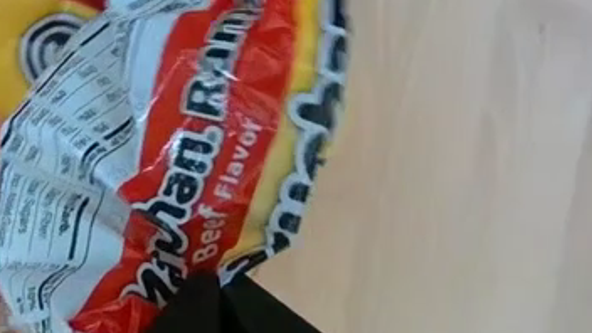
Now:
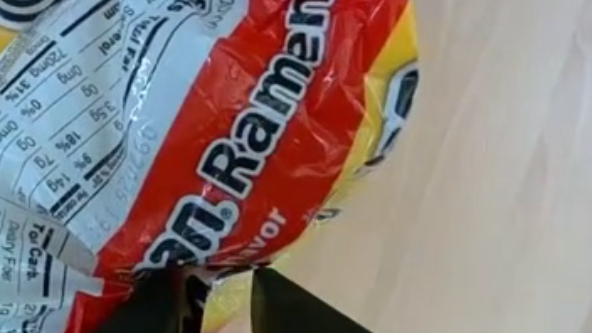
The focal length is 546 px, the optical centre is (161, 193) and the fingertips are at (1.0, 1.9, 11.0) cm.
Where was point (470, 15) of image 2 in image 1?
[400, 14]
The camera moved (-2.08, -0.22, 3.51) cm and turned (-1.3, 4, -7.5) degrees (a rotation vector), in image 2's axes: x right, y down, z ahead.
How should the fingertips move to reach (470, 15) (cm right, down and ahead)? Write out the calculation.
Match in image 1: (400, 14)
Lens distortion: small
With the camera's turn undone = (400, 14) rotated by (1.3, -4, 7.5) degrees = (379, 35)
Disparity in x = 379 − 470 = -91 px
Pixels from centre = 379 − 161 = 218 px
Depth = (focal length × move right − pixels from centre × move ahead) / disparity = (546 × (-2.08) − 218 × 3.51) / (-91) = (-1135.68 − 765.18) / (-91) = -1900.86 / (-91) = 20.9 cm
Right of the camera = (x − centre x) × depth / focal length = (470 − 161) × 20.9 / 546 = 11.8 cm
Down from the camera = (y − centre y) × depth / focal length = (15 − 193) × 20.9 / 546 = -6.8 cm
From the fingertips = (right, down, depth) − fingertips = (11.8, -6.8, 20.9) − (1.0, 1.9, 11.0) = (10.8, -8.7, 9.9) cm
Is that point where the fingertips would close? no
